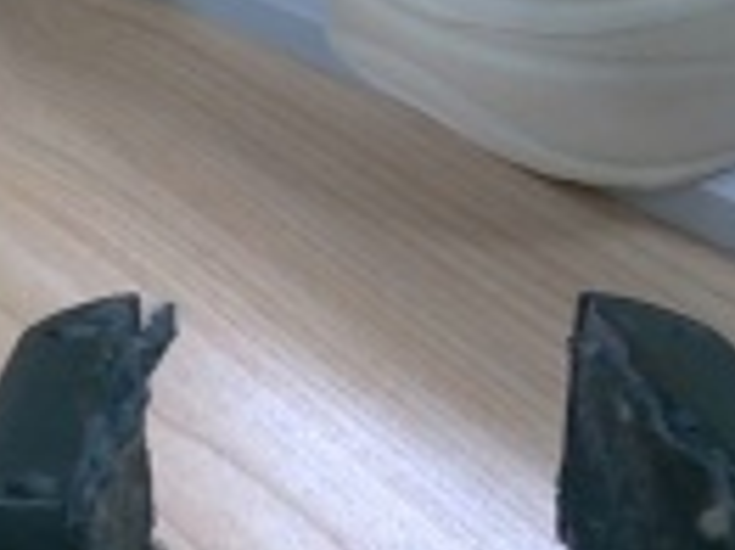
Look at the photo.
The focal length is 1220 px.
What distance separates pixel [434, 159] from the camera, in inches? Somewhere near 8.7 in.
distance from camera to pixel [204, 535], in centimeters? Close to 18.4 cm.
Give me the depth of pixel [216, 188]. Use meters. I'd estimate 0.223 m.
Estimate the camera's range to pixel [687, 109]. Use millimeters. The depth is 179 mm.
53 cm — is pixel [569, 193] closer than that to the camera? yes
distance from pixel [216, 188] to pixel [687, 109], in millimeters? Around 85 mm, point to point.
